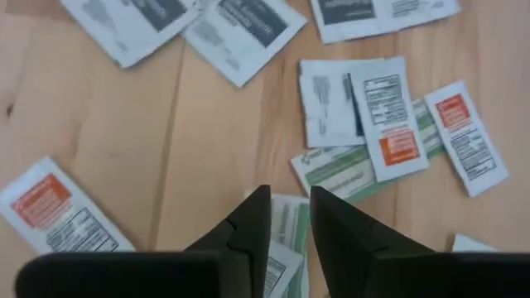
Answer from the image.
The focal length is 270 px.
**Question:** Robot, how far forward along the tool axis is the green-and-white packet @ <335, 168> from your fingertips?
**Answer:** 3.5 centimetres.

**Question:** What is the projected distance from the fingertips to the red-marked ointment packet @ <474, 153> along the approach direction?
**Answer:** 4.8 centimetres.

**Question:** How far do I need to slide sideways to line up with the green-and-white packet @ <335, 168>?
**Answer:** Right: 2.7 centimetres.

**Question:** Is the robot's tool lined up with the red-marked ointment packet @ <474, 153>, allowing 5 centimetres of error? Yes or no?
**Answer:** No.

